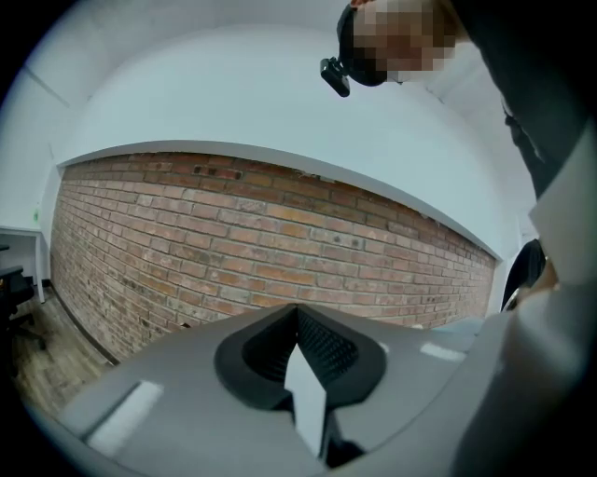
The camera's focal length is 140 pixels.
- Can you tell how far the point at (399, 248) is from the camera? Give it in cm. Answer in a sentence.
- The distance from the camera to the point at (399, 248) is 59.6 centimetres.
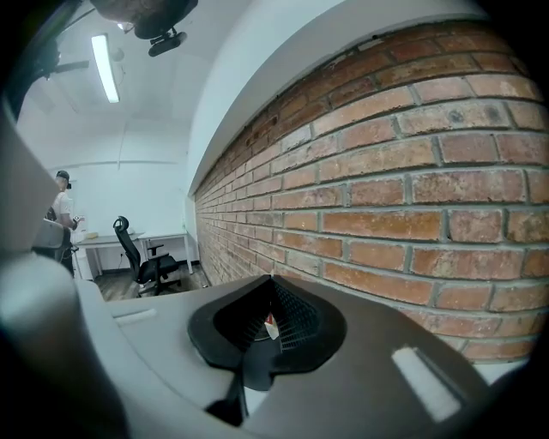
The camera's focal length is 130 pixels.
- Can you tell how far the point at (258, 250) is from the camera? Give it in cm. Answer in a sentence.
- The distance from the camera to the point at (258, 250) is 50.7 centimetres.
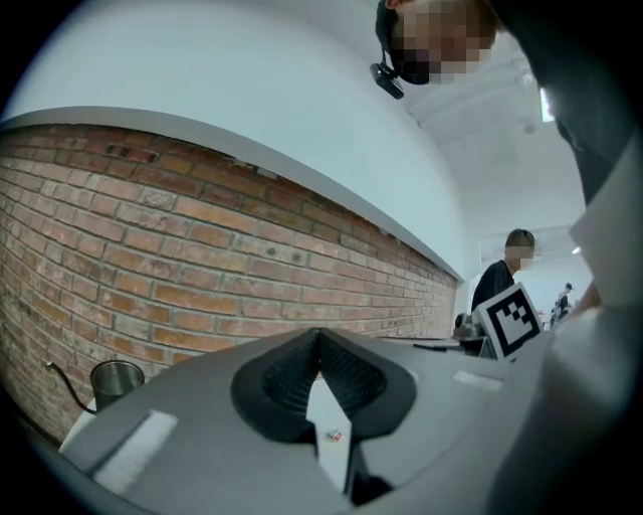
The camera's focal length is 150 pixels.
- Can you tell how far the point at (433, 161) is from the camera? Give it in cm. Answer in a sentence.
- The distance from the camera to the point at (433, 161) is 118.6 centimetres.
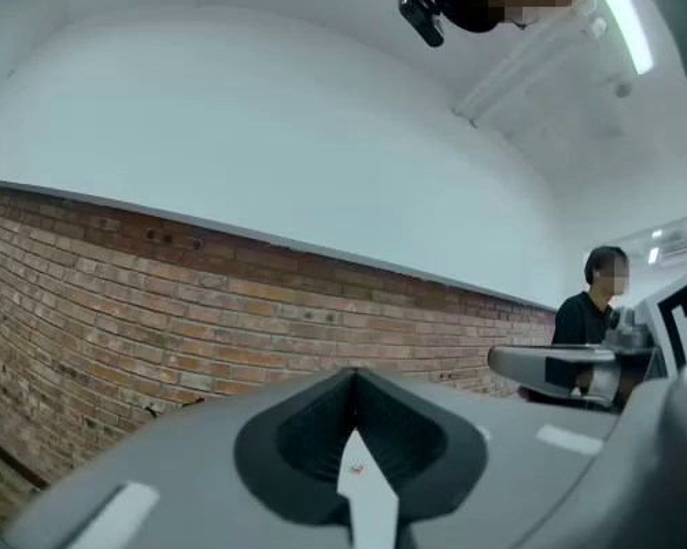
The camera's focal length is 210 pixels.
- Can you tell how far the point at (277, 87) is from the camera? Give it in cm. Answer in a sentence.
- The distance from the camera to the point at (277, 87) is 70.6 centimetres.
